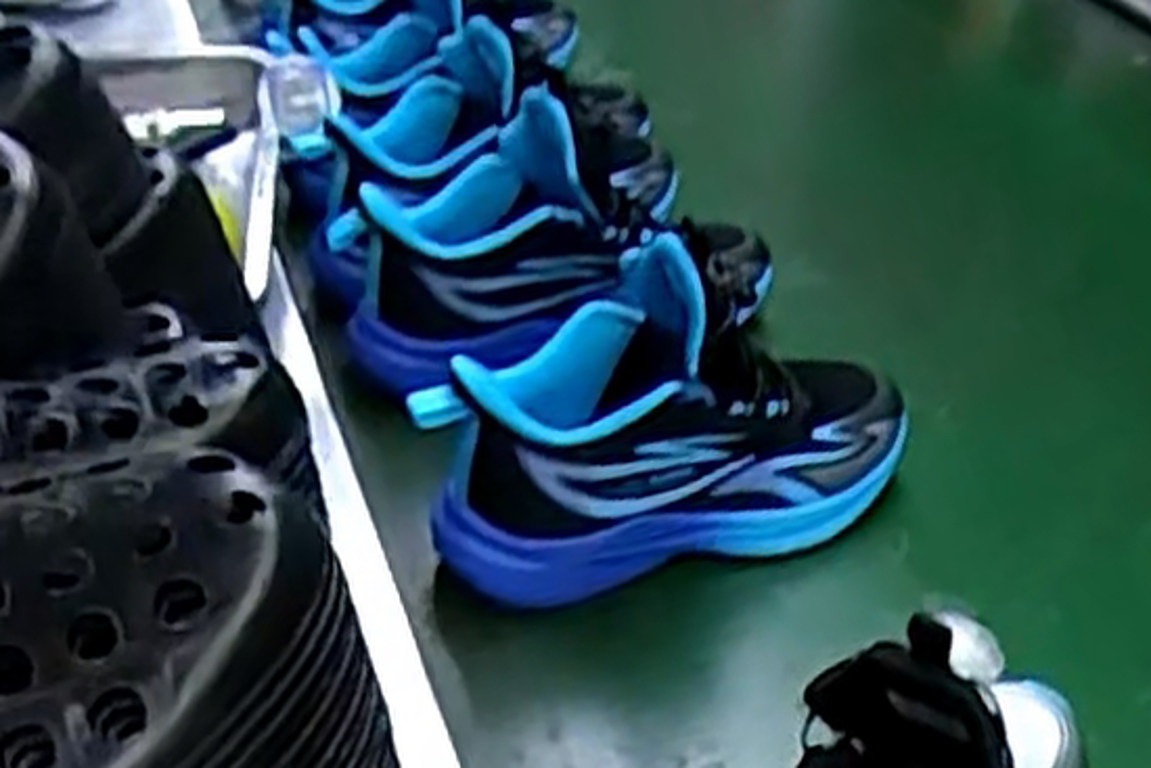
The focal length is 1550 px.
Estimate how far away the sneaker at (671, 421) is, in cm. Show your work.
Edges: (455, 402), (905, 402)
True size across the view ~ 21.2 cm
Size in pixels = 905 - 455 = 450 px
Depth = focal length * true size / size in pixels = 1550 * 21.2 / 450 = 73.0 cm
